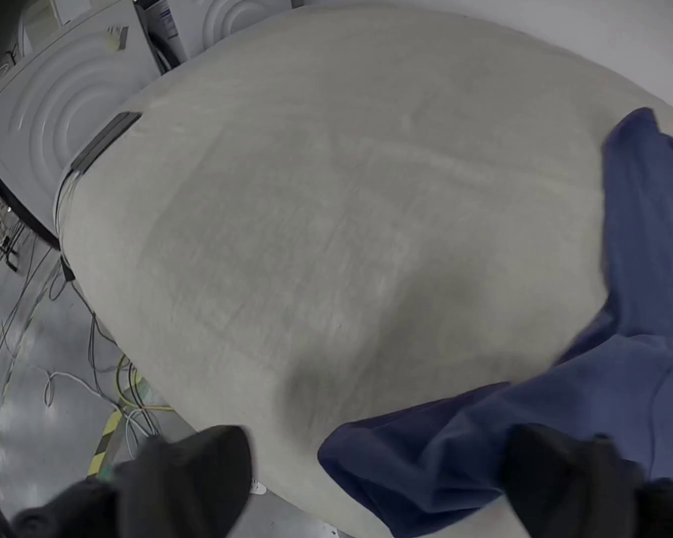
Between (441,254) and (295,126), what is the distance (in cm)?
19.2

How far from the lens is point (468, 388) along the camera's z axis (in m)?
0.119

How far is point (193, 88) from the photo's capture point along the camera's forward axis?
1.342ft

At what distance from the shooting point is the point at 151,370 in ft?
0.533

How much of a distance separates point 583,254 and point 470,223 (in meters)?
0.086

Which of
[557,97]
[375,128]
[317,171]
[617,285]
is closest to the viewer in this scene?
[617,285]

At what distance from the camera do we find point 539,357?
0.386 feet

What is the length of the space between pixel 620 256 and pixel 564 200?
62 millimetres

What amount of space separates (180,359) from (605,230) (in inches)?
12.42

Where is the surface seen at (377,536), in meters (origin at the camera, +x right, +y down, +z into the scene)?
(0.015, 0.128, 0.094)

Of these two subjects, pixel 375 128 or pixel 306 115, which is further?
pixel 306 115

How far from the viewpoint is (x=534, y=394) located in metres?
0.095

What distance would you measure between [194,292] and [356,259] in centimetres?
11.0

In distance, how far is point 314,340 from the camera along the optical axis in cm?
14.6

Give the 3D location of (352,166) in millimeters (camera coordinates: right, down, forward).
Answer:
(10, -79, 210)

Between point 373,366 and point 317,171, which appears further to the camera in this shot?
point 317,171

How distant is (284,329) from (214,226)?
0.106 m

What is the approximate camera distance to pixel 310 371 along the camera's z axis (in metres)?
0.138

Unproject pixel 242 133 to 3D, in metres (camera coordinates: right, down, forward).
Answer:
(-0.101, -0.141, 0.268)

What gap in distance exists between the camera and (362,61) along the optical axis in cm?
33.7

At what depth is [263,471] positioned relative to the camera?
0.116 metres

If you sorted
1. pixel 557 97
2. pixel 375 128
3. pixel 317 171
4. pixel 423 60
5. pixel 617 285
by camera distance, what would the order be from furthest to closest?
pixel 423 60
pixel 557 97
pixel 375 128
pixel 317 171
pixel 617 285

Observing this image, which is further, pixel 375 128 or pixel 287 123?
pixel 287 123
